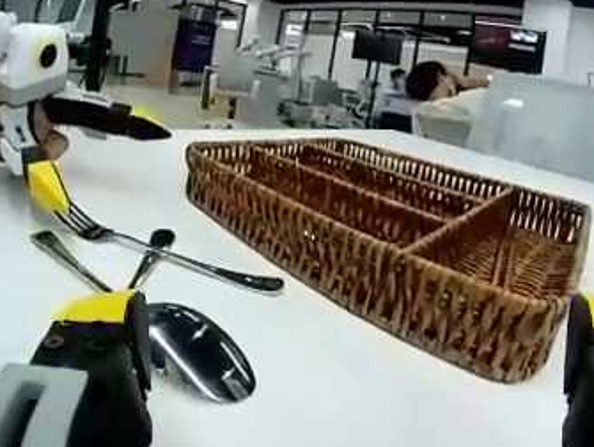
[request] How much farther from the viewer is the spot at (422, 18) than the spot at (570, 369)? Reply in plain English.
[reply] Close to 440.5 cm.
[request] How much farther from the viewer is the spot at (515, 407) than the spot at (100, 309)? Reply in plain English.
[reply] Close to 6.0 cm.
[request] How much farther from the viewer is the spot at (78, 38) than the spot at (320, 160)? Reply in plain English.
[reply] Close to 7.3 cm.
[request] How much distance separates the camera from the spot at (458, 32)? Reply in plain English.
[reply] About 428.0 cm.
